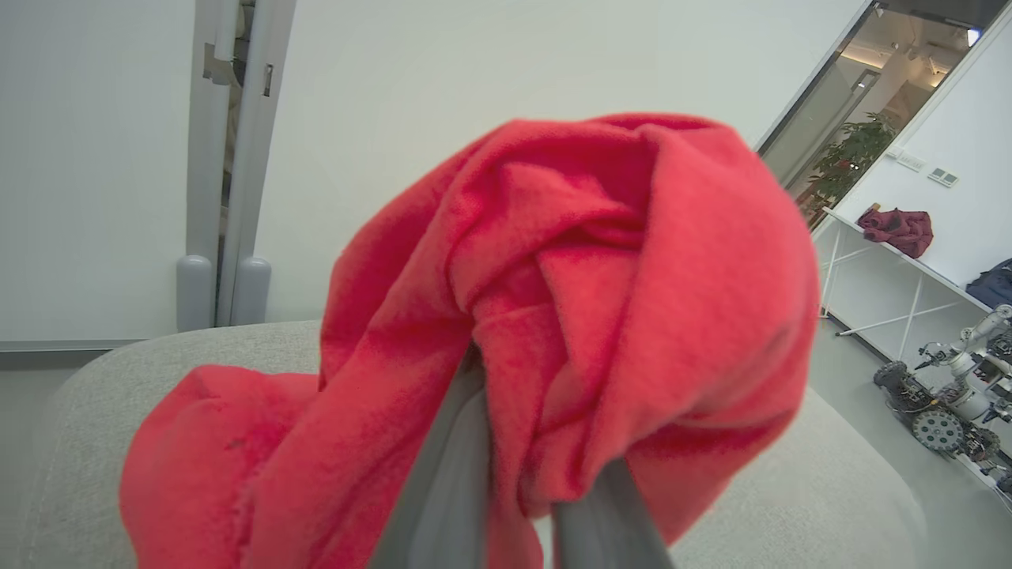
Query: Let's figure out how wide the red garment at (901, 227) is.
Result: About 0.27m.
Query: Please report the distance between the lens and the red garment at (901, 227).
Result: About 2.64m.
